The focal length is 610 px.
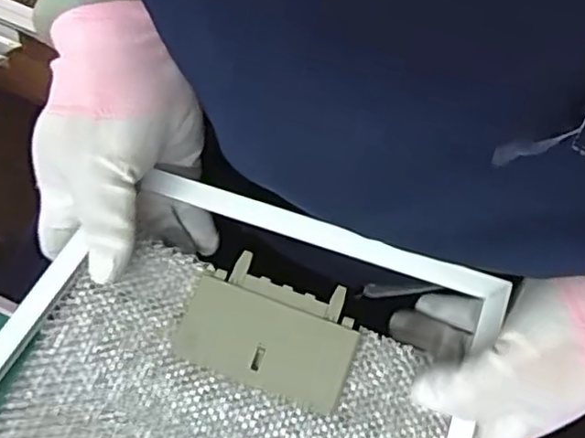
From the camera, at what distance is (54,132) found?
12.42 inches

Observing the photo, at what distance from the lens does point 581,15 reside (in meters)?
0.140

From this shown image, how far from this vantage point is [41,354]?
33.9 centimetres

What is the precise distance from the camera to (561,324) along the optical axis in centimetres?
24.2

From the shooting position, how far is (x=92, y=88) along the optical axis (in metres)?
0.301

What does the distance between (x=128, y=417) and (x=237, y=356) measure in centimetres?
5.9

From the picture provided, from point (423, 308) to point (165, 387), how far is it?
5.39 inches

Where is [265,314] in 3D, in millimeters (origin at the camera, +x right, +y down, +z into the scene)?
(-10, 45, 322)

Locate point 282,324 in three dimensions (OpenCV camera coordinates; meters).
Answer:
(-0.002, 0.050, 0.319)

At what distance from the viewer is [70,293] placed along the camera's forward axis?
34.1cm

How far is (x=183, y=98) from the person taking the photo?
32.1 cm

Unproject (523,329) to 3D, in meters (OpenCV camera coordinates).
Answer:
(0.097, 0.046, 0.249)

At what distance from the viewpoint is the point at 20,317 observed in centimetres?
34.0

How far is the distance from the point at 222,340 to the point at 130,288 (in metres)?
0.056

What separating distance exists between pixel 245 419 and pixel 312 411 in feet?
0.109

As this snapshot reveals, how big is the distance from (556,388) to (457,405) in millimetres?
42

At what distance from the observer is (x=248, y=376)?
319 mm
